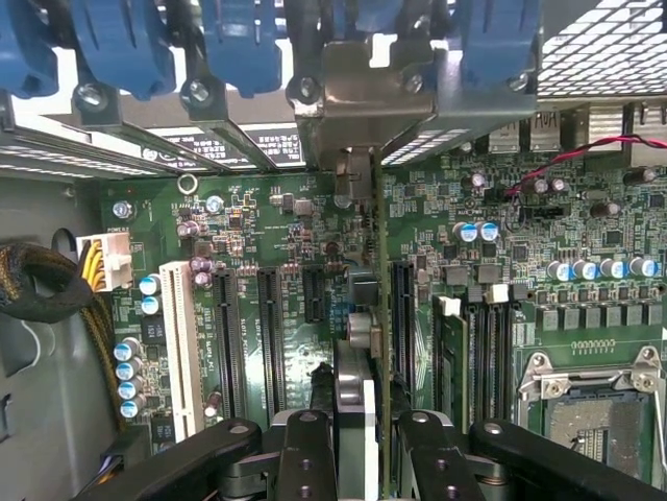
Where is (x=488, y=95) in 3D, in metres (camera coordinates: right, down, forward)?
(0.030, -0.031, 0.078)

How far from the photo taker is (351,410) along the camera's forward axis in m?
0.113

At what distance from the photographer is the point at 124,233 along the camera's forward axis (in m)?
0.181

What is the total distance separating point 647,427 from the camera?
20.5cm

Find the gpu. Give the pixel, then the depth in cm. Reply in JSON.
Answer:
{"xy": [380, 346], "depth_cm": 12.8}

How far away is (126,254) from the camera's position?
18.1 cm

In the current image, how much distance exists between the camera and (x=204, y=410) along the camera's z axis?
19.1 cm

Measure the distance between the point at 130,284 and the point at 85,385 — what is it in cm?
4.7

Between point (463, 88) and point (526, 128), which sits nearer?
point (463, 88)

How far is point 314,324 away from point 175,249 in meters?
0.072

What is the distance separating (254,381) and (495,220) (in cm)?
13.6

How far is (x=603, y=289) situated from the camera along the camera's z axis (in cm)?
19.6

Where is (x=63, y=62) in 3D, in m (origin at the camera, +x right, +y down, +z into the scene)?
(-0.048, -0.035, 0.073)

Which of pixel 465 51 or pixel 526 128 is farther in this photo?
pixel 526 128

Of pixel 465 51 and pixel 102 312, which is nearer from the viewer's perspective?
pixel 465 51

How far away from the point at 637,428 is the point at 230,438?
0.214m

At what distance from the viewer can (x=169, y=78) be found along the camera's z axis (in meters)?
0.071

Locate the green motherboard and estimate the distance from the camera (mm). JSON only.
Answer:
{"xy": [314, 271], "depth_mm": 188}

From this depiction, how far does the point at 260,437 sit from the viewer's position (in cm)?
9.9
